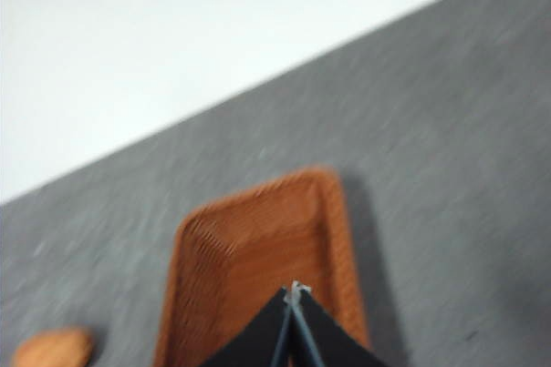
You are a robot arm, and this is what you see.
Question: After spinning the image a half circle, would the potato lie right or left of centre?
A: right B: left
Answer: A

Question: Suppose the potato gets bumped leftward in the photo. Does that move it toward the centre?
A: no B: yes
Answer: A

